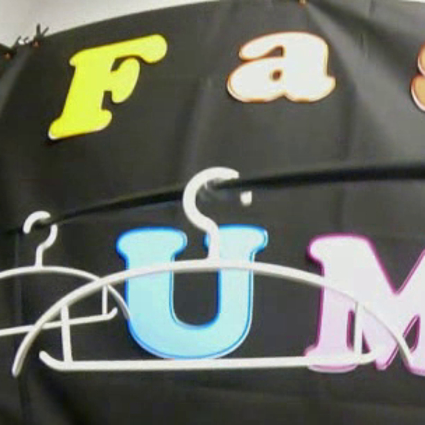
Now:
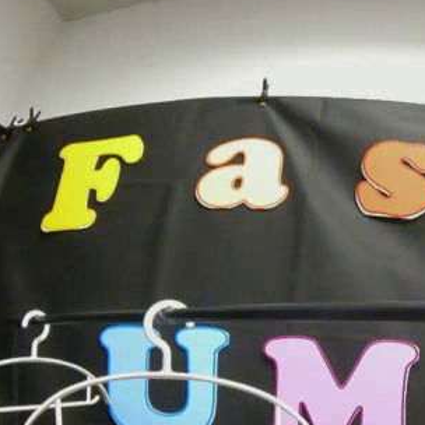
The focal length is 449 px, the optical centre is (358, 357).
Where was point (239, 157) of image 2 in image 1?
[278, 50]
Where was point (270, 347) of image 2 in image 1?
[316, 247]
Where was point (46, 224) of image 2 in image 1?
[55, 130]
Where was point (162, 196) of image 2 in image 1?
[188, 94]
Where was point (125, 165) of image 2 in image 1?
[145, 65]
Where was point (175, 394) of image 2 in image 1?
[204, 301]
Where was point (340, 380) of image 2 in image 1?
[395, 286]
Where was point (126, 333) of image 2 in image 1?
[149, 237]
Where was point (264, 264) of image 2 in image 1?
[309, 160]
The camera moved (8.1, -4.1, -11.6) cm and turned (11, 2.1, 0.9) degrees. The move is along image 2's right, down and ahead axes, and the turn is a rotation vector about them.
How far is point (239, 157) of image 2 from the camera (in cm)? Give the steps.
Match in image 1: (278, 50)
Lens distortion: too large to triangulate
Depth ≈ 102.0 cm
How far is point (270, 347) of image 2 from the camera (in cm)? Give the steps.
Match in image 1: (316, 247)
Lens distortion: too large to triangulate
Depth ≈ 100.9 cm
